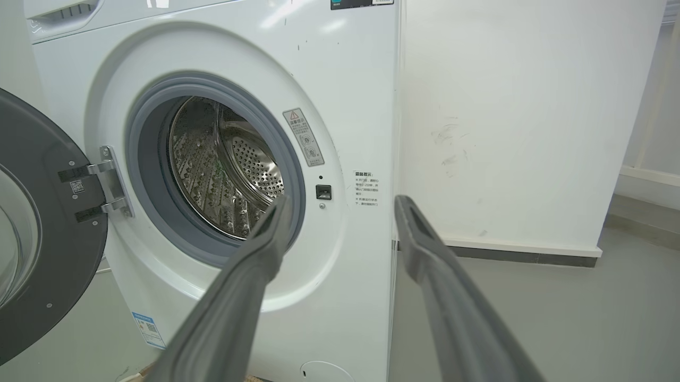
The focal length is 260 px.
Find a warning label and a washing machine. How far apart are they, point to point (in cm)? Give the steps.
Warning label: pixel (294, 115), depth ≈ 35.0 cm
Washing machine: pixel (223, 98), depth ≈ 36.3 cm
Offset in the image plane ≈ 10.5 cm
Depth offset = 36.3 − 35.0 = 1.3 cm
Distance = √(offset in the image plane² + depth offset²) = √(10.5² + 1.3²) = 10.6 cm
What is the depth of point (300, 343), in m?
0.489
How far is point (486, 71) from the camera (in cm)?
77.8
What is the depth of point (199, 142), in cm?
75.7
